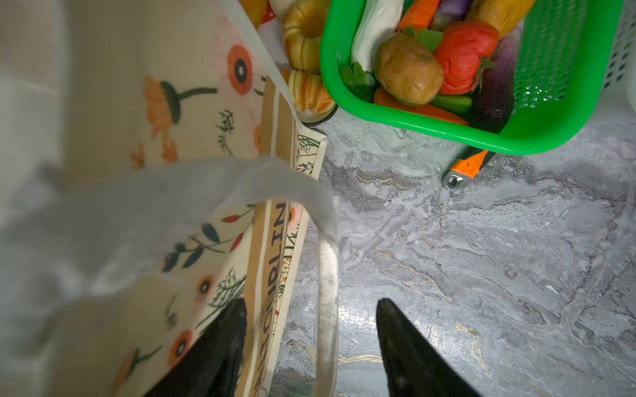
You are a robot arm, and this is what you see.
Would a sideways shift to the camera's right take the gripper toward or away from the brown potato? Toward.
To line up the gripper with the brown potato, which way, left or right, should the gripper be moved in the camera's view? Right.
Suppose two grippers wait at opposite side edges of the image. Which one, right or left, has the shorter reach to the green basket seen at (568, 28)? Right.
